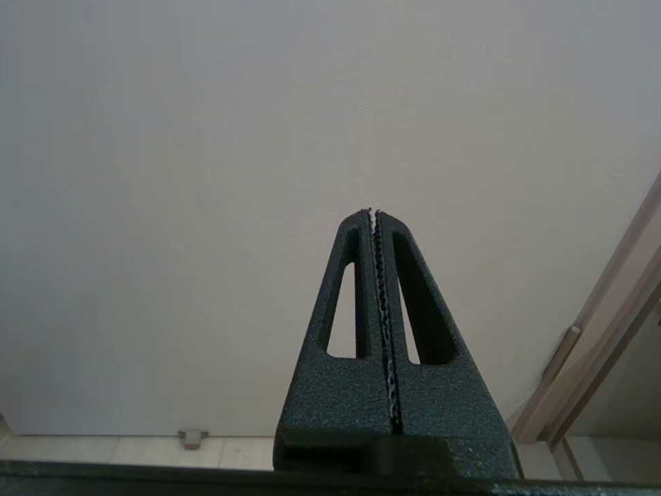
<question>From the camera's point of view, how much farther is pixel [573, 245] than pixel [46, 151]? Answer in a sentence.</question>
<answer>I'd say 84 millimetres.</answer>
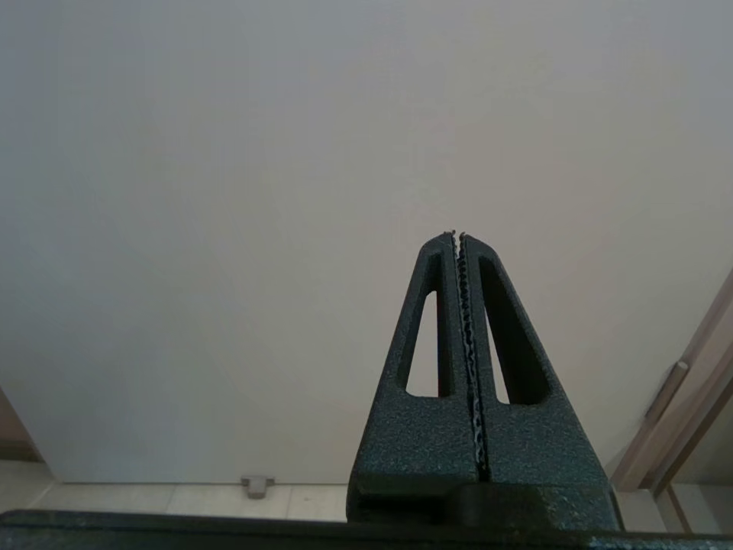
<question>From the camera's point of view, how much farther is pixel [34, 480] than pixel [608, 215]? Answer in a sentence.</question>
<answer>I'd say 348 millimetres.</answer>
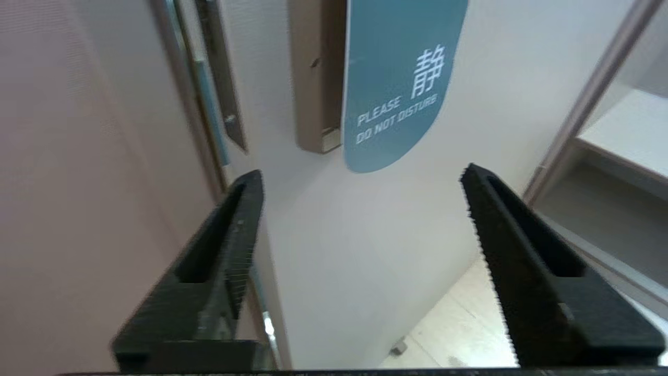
<question>From the camera's point of view, how much farther is pixel [456, 265] than pixel [327, 165]? Answer in a sentence.</question>
<answer>I'd say 618 millimetres.</answer>
